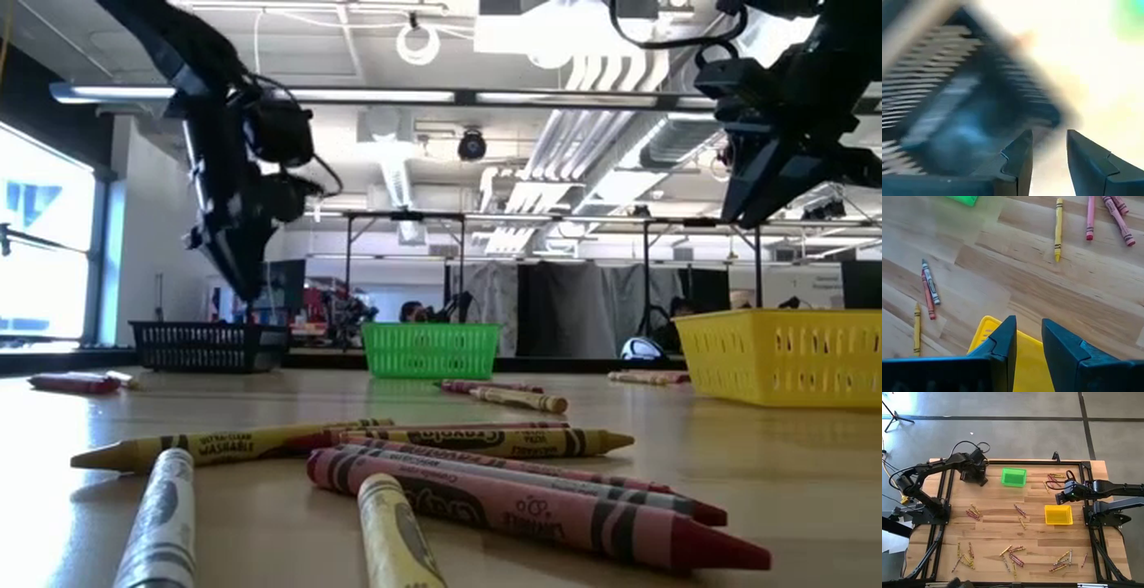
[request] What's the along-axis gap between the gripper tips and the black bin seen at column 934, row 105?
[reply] 0.063 metres
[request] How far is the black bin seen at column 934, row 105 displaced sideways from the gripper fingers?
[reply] 0.101 metres left
